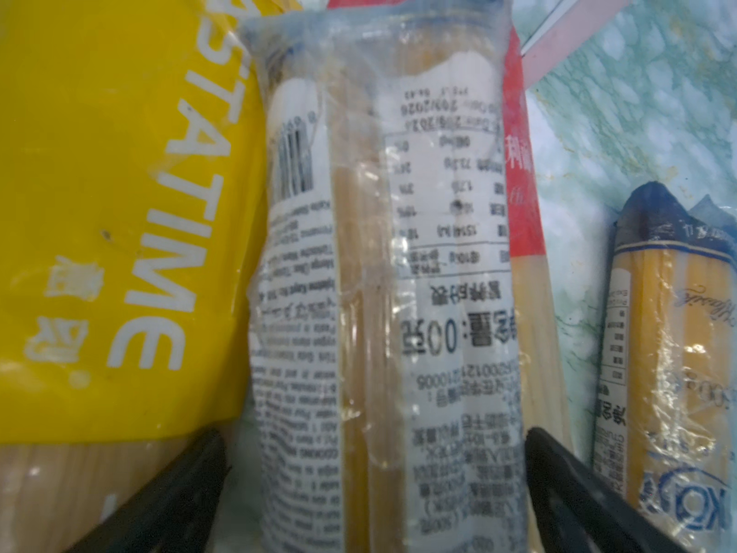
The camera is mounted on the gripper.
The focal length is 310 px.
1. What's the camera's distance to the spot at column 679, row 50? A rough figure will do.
Along the camera's viewing axis, the spot at column 679, row 50 is 20 cm out.
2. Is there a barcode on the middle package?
Yes, there is.
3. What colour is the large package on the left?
The large package on the left is mostly yellow.
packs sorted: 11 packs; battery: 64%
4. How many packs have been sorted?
11 packs
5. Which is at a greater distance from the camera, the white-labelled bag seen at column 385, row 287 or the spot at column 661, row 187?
As for the white-labelled bag seen at column 385, row 287 and the spot at column 661, row 187, the farther away is the spot at column 661, row 187.
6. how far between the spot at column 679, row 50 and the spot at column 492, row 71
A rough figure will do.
The vector from the spot at column 679, row 50 to the spot at column 492, row 71 has a length of 24 cm.
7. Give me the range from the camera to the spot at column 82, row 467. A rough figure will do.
The camera sees the spot at column 82, row 467 at a depth of 7 cm.
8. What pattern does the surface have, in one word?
Marbled
